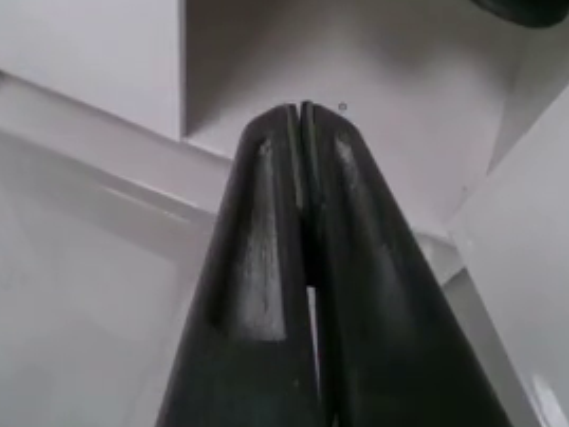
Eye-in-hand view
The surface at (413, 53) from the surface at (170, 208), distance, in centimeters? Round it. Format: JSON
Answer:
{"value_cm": 32}
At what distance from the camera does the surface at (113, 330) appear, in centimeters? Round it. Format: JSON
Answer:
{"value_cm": 74}
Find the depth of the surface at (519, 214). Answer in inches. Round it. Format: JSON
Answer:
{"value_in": 21}
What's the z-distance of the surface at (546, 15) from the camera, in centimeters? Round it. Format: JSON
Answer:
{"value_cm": 45}
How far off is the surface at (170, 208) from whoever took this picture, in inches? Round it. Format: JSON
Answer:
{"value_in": 31}
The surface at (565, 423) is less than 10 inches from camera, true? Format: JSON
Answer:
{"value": false}
